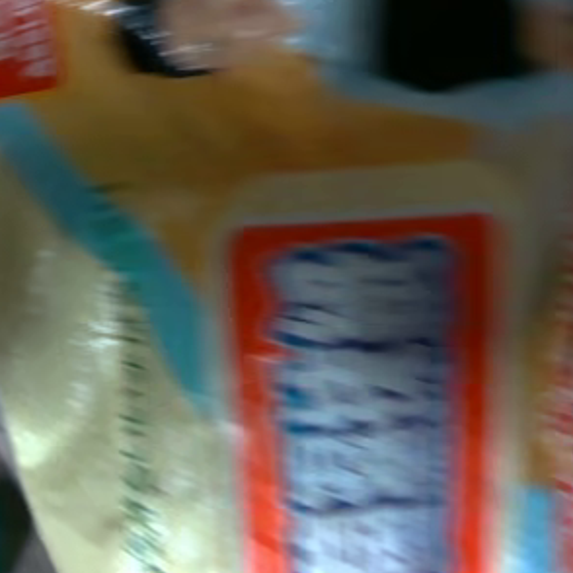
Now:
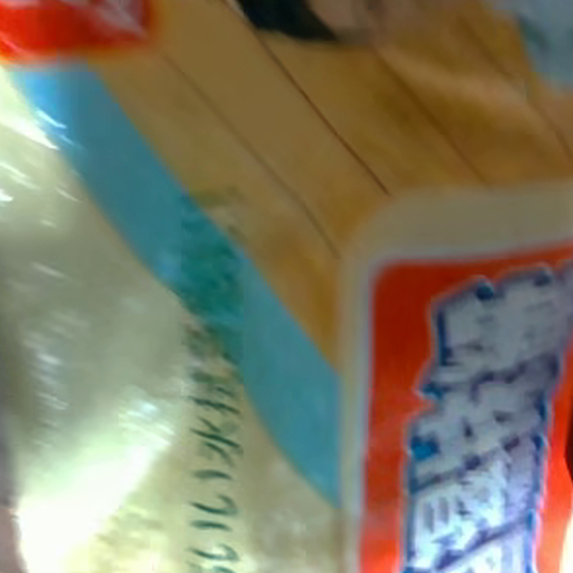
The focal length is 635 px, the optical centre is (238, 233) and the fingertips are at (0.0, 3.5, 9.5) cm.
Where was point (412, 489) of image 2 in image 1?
[285, 429]
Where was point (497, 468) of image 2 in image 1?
[385, 439]
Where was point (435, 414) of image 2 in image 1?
[293, 362]
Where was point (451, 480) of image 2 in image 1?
[327, 434]
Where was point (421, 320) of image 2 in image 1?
[265, 275]
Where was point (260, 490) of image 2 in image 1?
[160, 403]
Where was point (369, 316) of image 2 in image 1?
[226, 270]
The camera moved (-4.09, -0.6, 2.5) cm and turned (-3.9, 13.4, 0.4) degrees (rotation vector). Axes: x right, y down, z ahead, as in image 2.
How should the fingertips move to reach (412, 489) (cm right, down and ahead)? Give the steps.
Same point in image 1: (285, 429)
Lens distortion: small
Without the rotation = (285, 429) rotated by (3.9, -13.4, -0.4) degrees = (137, 384)
Parallax in x = 137 - 412 = -275 px
Pixels from centre = 137 - 238 = -101 px
Depth = (focal length × move right - pixels from centre × move ahead) / parallax = (635 × (-4.09) - (-101) × 2.5) / (-275) = (-2597.15 - (-252.5)) / (-275) = -2344.65 / (-275) = 8.5 cm
Right of the camera = (x - centre x) × depth / focal length = (412 - 238) × 8.5 / 635 = 2.3 cm
Down from the camera = (y - centre y) × depth / focal length = (489 - 233) × 8.5 / 635 = 3.4 cm
Offset = (right, down, depth) - fingertips = (2.3, 3.4, 8.5) - (0.0, 3.5, 9.5) = (2.3, -0.1, -1.0) cm
Between the fingers? maybe
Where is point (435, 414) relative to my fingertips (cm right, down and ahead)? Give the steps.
Same point in image 1: (293, 362)
Lens distortion: small
Without the rotation = (293, 362) rotated by (3.9, -13.4, -0.4) degrees = (145, 318)
Parallax in x = 145 - 435 = -290 px
Pixels from centre = 145 - 238 = -93 px
Depth = (focal length × move right - pixels from centre × move ahead) / parallax = (635 × (-4.09) - (-93) × 2.5) / (-290) = (-2597.15 - (-232.5)) / (-290) = -2364.65 / (-290) = 8.2 cm
Right of the camera = (x - centre x) × depth / focal length = (435 - 238) × 8.2 / 635 = 2.5 cm
Down from the camera = (y - centre y) × depth / focal length = (414 - 233) × 8.2 / 635 = 2.3 cm
Offset = (right, down, depth) - fingertips = (2.5, 2.3, 8.2) - (0.0, 3.5, 9.5) = (2.5, -1.2, -1.3) cm
Between the fingers? maybe
